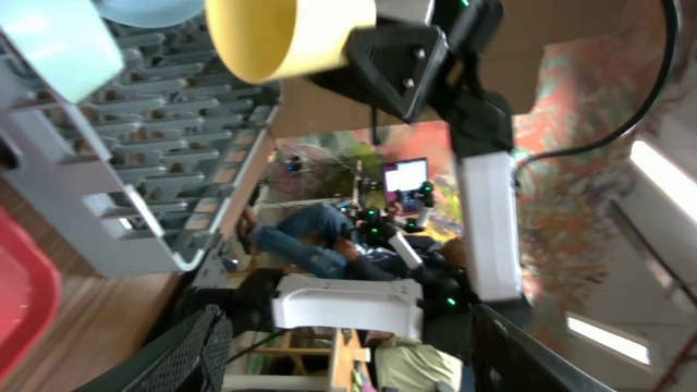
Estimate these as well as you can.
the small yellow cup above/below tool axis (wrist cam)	up: 0.065 metres
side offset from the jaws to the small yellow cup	left: 0.040 metres
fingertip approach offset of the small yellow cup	0.154 metres
